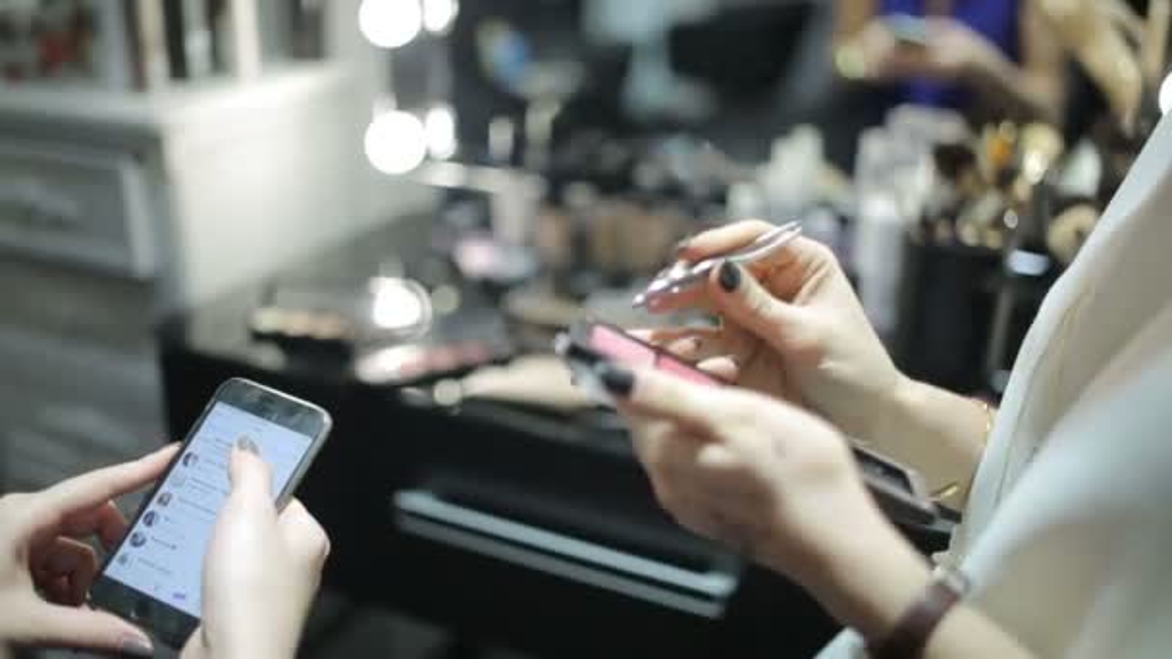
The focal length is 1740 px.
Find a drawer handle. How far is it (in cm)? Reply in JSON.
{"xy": [563, 555], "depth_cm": 139.3}
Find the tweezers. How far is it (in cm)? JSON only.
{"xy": [704, 268], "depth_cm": 84.2}
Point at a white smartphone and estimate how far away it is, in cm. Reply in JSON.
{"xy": [197, 501], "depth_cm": 79.8}
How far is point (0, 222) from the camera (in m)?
1.544
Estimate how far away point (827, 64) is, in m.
1.583
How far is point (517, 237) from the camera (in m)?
1.636
